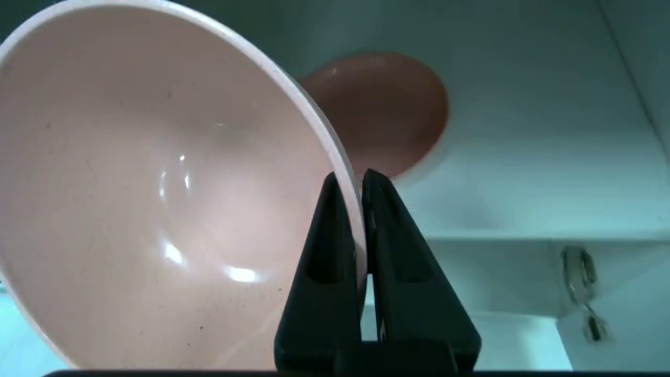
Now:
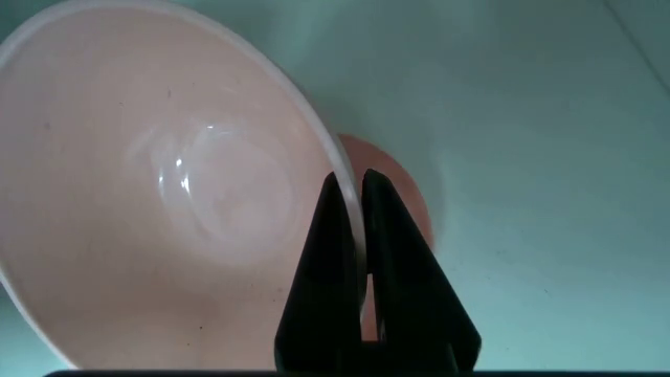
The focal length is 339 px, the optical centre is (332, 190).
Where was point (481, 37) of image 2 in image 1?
out of view
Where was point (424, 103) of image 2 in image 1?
[447, 39]
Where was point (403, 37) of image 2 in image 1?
out of view
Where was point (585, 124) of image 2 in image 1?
[547, 49]
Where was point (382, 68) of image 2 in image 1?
[419, 17]
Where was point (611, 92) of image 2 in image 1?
[566, 31]
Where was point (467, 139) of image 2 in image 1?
[473, 60]
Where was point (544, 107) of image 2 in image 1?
[523, 40]
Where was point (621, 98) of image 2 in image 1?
[571, 34]
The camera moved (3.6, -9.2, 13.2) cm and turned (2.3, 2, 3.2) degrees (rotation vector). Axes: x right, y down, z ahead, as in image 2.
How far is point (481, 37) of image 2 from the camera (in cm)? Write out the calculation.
Match in image 1: out of view, so can't triangulate
Depth by eye: about 24.3 cm
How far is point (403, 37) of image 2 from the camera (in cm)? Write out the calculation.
Match in image 1: out of view, so can't triangulate
Depth by eye: about 26.2 cm
